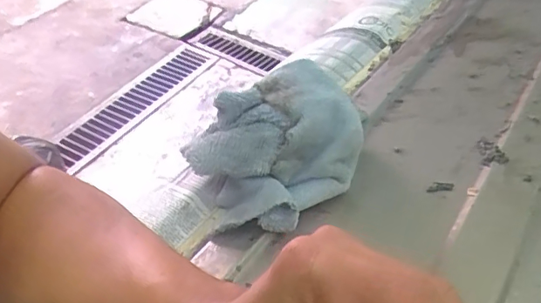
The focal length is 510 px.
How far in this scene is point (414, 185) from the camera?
42.1 cm

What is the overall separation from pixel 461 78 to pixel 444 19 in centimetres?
13.4

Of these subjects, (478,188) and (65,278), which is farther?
(478,188)

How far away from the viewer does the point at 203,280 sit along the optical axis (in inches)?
10.99

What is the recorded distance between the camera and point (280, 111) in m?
0.380

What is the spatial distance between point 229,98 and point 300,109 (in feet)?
0.187

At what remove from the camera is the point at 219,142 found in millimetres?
392

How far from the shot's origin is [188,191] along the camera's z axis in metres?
0.421

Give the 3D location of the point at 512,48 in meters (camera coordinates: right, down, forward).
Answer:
(0.276, -0.118, 0.586)

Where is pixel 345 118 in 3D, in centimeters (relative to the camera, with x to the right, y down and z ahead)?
(5.6, -2.4, 37.8)

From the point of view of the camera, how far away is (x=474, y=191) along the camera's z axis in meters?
0.409

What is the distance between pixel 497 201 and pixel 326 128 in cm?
15.0

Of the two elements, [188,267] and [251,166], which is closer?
[188,267]

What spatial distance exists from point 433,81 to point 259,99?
226 mm

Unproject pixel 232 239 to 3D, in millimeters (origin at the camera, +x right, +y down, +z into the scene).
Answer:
(-28, 66, 381)

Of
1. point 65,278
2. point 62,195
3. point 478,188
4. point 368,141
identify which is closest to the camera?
point 65,278

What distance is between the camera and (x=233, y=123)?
15.75 inches

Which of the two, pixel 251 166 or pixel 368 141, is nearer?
pixel 251 166

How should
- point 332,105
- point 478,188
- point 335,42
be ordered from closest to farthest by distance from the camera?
point 332,105 < point 478,188 < point 335,42

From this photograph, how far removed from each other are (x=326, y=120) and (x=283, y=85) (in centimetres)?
4.4

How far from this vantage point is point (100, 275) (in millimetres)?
277

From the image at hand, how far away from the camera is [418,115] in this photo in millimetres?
492

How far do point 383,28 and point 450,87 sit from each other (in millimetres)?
152
